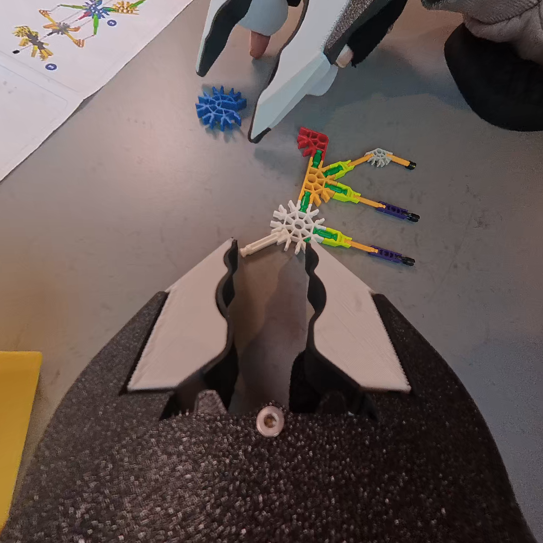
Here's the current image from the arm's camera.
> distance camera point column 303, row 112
roughly 7.6 inches
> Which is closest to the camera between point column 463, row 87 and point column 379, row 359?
point column 379, row 359
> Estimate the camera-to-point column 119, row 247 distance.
roughly 5.8 inches
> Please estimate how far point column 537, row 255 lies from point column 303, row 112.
roughly 8.7 inches
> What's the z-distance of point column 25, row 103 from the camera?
roughly 6.4 inches
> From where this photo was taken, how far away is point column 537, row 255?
roughly 7.5 inches
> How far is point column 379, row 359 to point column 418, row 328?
roughly 4.5 inches
